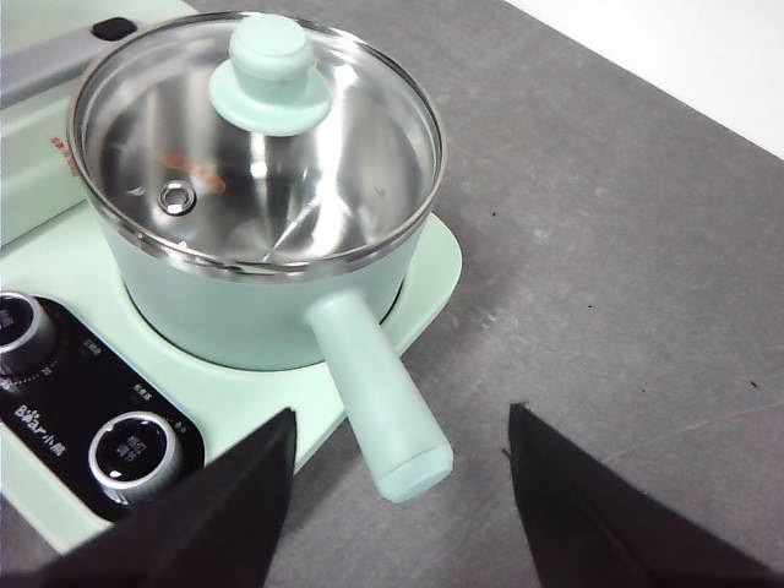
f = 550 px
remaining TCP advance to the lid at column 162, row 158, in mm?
143mm
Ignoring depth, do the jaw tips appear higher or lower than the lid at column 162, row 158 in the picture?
lower
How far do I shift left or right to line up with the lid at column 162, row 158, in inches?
4.1in to the left
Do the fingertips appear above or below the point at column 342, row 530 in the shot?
above
